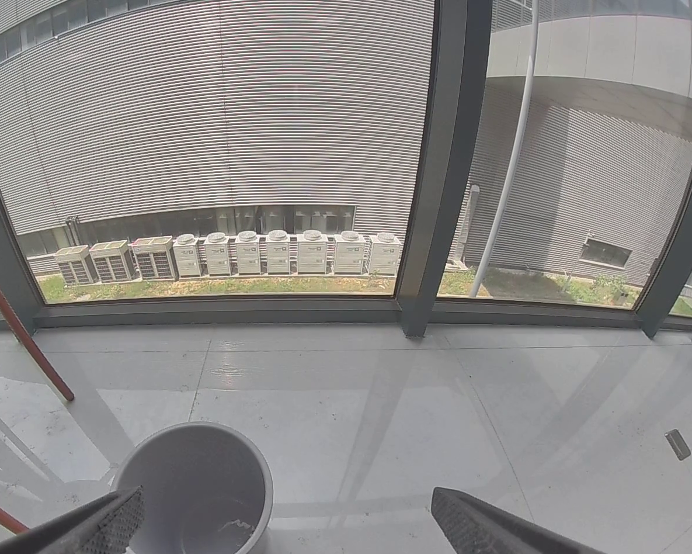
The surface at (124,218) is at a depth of 32 inches.
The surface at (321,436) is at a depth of 25 inches.
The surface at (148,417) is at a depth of 24 inches.
